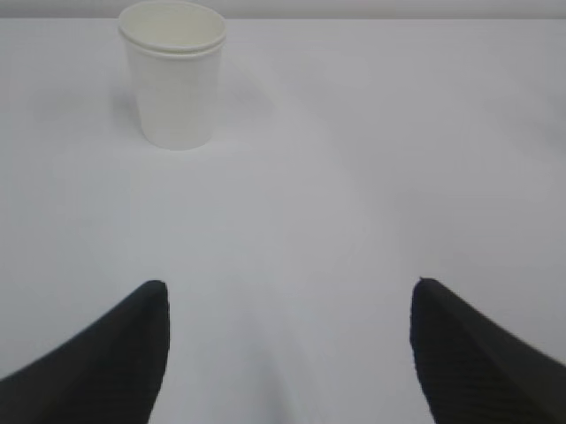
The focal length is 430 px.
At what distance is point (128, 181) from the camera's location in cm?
30.2

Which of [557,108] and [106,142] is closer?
[106,142]

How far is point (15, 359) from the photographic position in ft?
0.673

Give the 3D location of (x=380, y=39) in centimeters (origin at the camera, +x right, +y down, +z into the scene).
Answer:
(12.0, -19.6, 54.0)

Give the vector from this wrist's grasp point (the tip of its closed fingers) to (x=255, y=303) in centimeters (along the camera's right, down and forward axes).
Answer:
(-1.8, 2.8, 12.5)

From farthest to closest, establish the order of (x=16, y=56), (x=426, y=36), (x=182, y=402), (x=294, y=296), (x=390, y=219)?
1. (x=426, y=36)
2. (x=16, y=56)
3. (x=390, y=219)
4. (x=294, y=296)
5. (x=182, y=402)

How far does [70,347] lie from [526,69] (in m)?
0.595

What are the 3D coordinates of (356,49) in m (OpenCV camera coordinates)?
(0.086, -0.174, 0.511)

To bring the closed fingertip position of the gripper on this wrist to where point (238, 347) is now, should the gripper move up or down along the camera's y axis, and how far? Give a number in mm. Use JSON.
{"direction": "down", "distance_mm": 46}

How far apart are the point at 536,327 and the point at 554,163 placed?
194mm

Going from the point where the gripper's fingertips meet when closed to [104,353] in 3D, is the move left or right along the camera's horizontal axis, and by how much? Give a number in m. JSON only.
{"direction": "left", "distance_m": 0.036}

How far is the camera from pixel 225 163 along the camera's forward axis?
0.330 m

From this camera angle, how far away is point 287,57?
0.470 metres

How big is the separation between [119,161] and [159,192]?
4.4 cm

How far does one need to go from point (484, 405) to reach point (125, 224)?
23.7 cm

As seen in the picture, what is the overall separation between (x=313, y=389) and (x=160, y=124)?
0.206 m

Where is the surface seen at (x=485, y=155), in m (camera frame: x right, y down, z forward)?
(0.178, -0.037, 0.387)

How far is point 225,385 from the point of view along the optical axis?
0.210m

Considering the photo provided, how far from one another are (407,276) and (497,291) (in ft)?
0.190

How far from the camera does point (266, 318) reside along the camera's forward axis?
0.786 feet

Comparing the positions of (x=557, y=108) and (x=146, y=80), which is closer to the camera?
(x=146, y=80)

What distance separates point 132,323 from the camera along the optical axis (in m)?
0.095

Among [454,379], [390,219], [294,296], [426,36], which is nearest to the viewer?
[454,379]

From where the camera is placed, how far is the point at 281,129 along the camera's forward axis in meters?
0.373

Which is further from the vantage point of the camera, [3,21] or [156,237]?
[3,21]

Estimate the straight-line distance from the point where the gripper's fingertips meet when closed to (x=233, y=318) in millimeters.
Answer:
124

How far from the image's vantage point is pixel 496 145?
1.317ft
